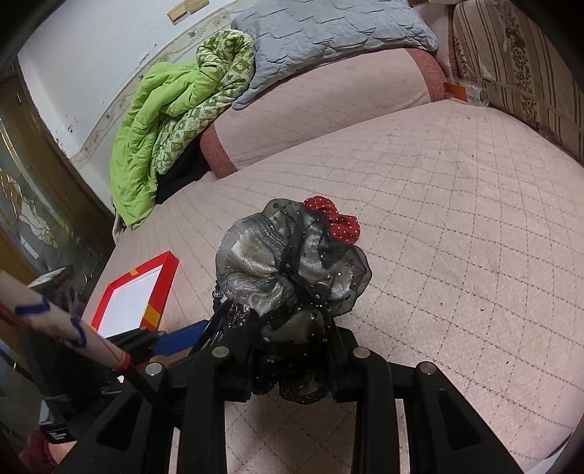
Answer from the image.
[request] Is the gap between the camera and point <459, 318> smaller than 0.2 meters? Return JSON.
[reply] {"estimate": true}
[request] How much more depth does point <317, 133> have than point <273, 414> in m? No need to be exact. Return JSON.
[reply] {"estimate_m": 0.39}
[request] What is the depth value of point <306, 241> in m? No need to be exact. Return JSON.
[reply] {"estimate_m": 0.10}
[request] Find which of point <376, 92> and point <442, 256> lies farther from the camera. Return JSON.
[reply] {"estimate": "point <376, 92>"}
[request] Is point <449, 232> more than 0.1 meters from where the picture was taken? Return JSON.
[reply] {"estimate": true}
